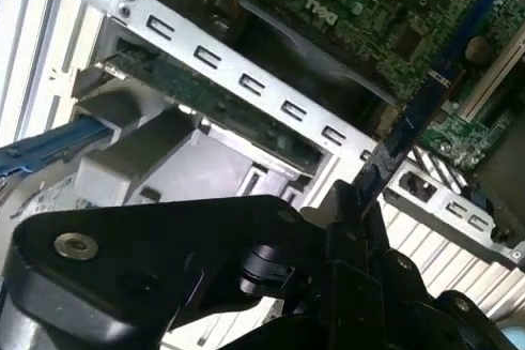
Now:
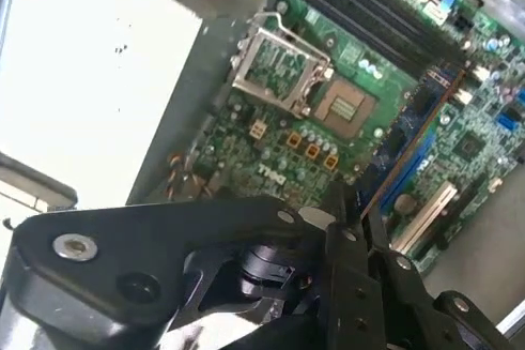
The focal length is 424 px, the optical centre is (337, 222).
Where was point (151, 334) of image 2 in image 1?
on the gripper
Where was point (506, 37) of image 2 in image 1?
out of view
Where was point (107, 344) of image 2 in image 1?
on the gripper
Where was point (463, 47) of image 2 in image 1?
out of view
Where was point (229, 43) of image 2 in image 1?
out of view
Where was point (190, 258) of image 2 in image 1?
on the gripper
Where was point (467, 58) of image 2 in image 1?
out of view
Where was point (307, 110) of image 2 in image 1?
out of view
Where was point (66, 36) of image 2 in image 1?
out of view
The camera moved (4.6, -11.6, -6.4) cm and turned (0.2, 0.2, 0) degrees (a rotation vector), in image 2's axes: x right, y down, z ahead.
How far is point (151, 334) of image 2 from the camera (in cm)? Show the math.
In image 1: it moves with the camera, so can't triangulate
Depth by eye ≈ 6.9 cm
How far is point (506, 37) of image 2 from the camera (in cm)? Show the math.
In image 1: out of view, so can't triangulate
Depth by eye ≈ 32.8 cm
